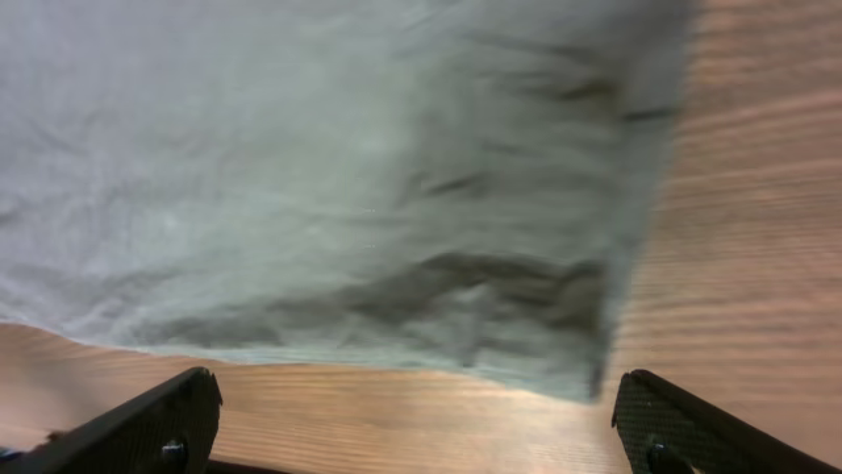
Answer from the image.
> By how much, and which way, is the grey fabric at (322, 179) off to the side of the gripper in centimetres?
left: 4.6
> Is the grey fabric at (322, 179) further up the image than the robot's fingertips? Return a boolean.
True
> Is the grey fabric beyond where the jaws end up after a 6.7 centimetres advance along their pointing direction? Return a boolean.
True
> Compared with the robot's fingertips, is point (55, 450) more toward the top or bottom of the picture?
Bottom
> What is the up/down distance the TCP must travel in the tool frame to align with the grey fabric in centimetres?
up: 1.0
